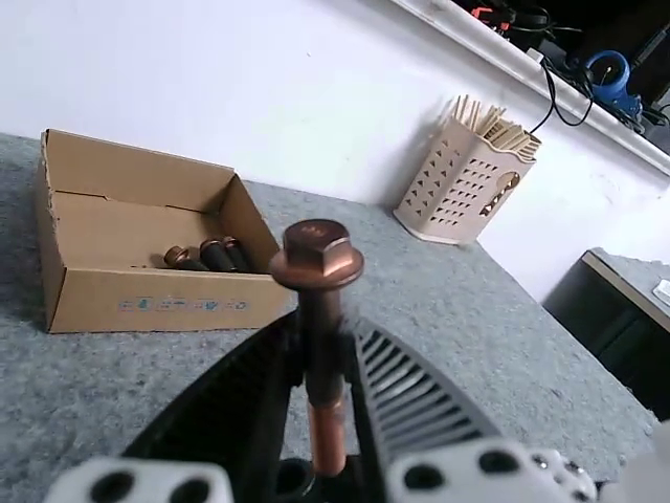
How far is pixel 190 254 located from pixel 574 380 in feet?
1.457

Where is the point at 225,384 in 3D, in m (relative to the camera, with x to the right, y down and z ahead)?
(-0.024, 0.029, 0.101)

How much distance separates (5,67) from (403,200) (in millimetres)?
478

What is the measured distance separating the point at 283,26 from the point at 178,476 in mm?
468

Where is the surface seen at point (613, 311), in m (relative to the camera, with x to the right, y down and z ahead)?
(0.688, 0.151, 1.172)

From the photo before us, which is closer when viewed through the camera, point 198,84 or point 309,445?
point 309,445

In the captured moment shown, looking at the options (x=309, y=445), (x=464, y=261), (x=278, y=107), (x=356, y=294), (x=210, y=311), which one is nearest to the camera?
(x=309, y=445)

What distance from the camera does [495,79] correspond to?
2.156ft

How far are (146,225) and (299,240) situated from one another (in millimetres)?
311

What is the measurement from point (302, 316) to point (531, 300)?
63.5 cm

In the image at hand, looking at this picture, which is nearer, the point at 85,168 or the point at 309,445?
the point at 309,445

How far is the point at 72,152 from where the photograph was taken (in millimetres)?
355

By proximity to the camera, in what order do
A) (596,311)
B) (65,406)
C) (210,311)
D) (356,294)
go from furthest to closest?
(596,311), (356,294), (210,311), (65,406)

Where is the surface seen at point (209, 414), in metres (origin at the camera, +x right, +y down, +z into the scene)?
(-0.024, 0.032, 0.092)

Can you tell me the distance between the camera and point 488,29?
1.889ft

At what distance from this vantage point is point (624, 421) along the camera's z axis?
51.5 centimetres

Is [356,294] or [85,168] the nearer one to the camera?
[85,168]

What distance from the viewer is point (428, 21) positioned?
0.524 meters

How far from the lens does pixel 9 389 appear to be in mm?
230

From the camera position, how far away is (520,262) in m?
1.001

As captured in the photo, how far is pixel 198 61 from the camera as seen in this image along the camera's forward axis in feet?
1.462

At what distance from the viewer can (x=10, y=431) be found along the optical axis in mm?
215

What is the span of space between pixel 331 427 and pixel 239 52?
1.371ft
